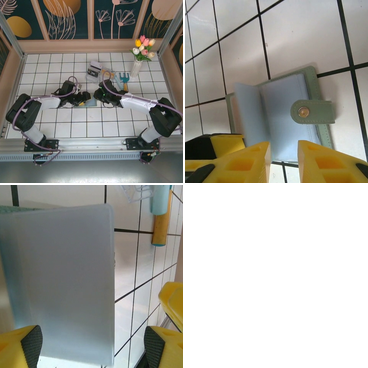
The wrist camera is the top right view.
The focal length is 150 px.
How far does the point at 311,153 lie from the point of view of this shot? Reply in plain English.
=> Maybe 7.1 cm.
Could you estimate how far the flat grey-green bifold card holder seen at 319,114 is from the camera? Reply in plain English.
=> It's 14.0 cm away.
Distance from camera: which is greater, the point at 338,116 or the point at 284,54? Reply in plain English.
=> The farther one is the point at 284,54.
Compute the depth difference, the point at 309,79 minus the point at 349,22. Reply in plain English.
=> Depth difference is 2.6 cm.
How much distance separates the camera from the point at 316,15? Reply in plain English.
=> Roughly 15.6 cm.
Guess how far the point at 287,98 is from the lens. Reply in plain English.
=> Around 17.4 cm.
